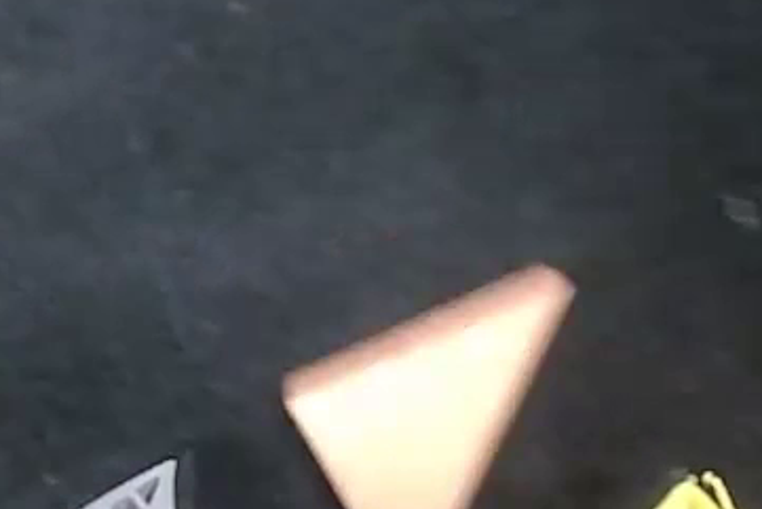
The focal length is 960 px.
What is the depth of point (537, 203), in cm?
11.5
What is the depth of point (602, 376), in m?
0.12
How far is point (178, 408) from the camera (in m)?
0.12
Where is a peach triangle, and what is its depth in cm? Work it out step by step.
Position in the image: (427, 419)
Edge pixels: (318, 361), (496, 448)
Span in the image = √((496 - 318)² + (448 - 361)²) = 198 px
Actual span ≈ 2.6 cm
Distance = focal length × actual span / span in the image = 960 × 2.6 / 198 = 12.6 cm
